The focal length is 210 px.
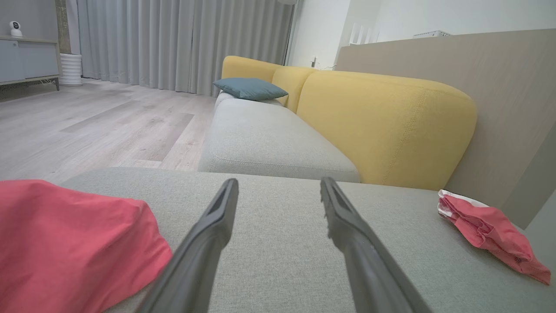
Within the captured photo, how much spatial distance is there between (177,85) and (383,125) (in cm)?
347.4

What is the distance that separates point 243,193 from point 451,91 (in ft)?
2.410

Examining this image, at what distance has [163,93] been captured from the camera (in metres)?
3.048

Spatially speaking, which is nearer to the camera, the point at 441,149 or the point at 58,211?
the point at 58,211

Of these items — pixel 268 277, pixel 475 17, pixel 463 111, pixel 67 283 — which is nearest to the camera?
pixel 67 283

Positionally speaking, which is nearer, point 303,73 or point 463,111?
point 463,111

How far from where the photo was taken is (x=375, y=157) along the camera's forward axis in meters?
0.768

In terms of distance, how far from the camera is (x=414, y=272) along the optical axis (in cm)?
29.5

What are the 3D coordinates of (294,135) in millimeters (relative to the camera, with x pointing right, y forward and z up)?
(66, 878, 127)

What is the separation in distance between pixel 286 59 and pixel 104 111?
104.76 inches

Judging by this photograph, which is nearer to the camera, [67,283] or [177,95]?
[67,283]

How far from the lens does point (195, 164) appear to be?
1.262 metres

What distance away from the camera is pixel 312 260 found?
0.282m

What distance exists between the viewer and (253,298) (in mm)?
226

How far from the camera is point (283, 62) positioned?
11.602 feet

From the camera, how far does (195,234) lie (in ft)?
0.236

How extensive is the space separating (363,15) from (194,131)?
1668 millimetres

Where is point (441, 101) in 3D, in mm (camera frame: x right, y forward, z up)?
(504, 642, 200)

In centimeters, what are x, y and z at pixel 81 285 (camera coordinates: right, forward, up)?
(-15.3, 15.6, -9.3)

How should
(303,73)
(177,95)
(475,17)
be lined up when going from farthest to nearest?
1. (177,95)
2. (303,73)
3. (475,17)

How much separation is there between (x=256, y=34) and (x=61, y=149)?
3.063 metres

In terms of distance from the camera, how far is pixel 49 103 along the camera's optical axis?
1.751 meters

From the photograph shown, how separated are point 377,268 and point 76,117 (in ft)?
7.380
